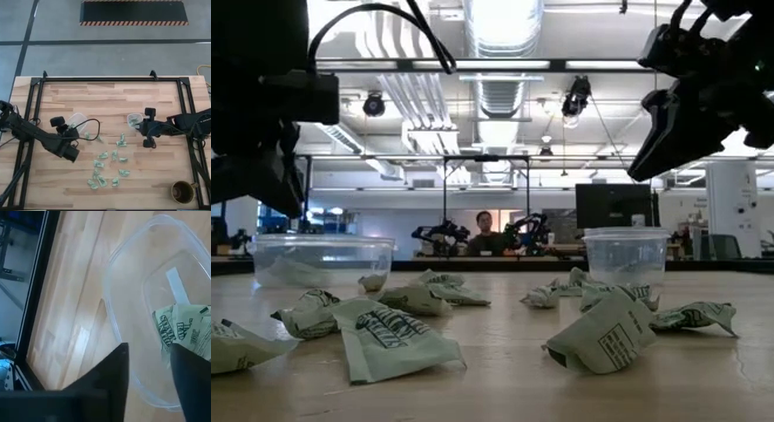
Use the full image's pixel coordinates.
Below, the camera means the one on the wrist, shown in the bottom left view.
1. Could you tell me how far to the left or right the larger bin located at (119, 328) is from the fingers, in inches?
left: 1.0
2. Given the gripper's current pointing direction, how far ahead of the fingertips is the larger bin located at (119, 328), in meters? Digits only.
0.117
